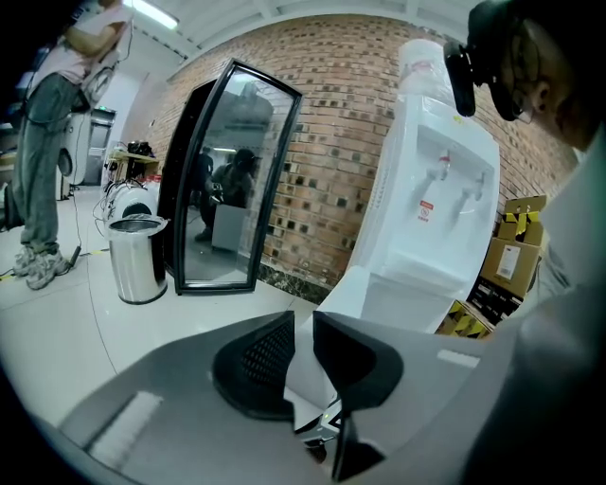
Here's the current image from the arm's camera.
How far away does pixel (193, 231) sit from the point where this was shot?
19.5in, roughly.
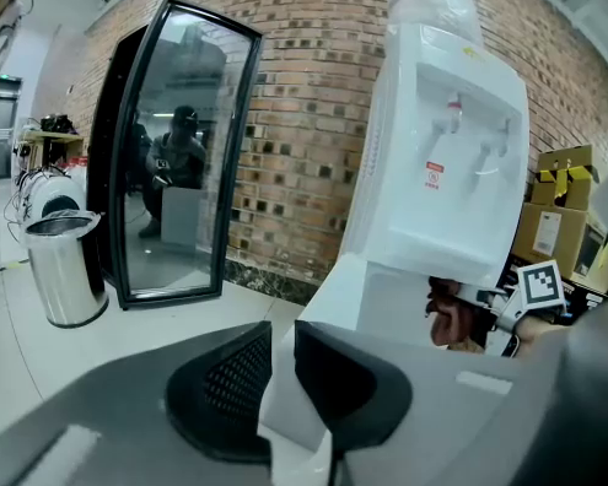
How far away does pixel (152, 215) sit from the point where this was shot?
18.4in, roughly.
